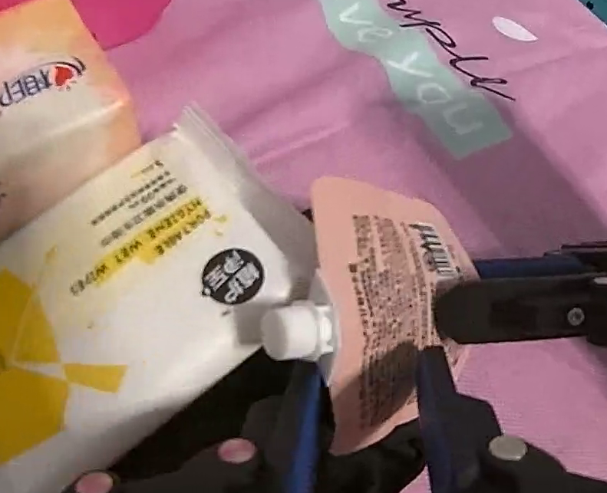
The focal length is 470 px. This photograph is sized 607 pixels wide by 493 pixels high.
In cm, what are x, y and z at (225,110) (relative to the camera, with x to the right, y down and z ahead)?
(-3.4, -5.8, 19.5)

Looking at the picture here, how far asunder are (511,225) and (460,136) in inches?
2.05

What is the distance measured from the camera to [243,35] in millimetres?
221

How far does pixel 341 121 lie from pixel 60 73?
0.404 ft

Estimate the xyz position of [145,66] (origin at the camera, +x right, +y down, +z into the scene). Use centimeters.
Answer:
(-7.6, -8.3, 20.2)

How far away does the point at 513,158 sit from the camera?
21.6cm

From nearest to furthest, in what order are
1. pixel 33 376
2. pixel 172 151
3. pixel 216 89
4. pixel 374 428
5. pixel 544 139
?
pixel 33 376, pixel 374 428, pixel 172 151, pixel 216 89, pixel 544 139

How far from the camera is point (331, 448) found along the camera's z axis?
0.372 ft

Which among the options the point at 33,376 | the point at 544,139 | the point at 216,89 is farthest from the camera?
the point at 544,139

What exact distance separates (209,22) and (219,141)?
4.50 inches

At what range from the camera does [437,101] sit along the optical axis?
8.85 inches

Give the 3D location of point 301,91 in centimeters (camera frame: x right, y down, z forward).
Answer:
(-0.2, -7.1, 20.9)

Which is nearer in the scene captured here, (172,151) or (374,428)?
(374,428)

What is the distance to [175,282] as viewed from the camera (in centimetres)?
11.4

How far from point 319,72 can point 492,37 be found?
0.14 m

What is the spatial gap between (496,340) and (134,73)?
0.19 meters

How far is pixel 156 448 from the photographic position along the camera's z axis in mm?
102

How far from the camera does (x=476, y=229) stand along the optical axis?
0.19 m

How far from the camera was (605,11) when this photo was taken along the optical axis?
58.8cm

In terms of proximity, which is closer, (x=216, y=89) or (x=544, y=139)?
(x=216, y=89)

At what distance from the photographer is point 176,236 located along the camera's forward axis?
12.2cm

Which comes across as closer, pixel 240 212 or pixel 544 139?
pixel 240 212
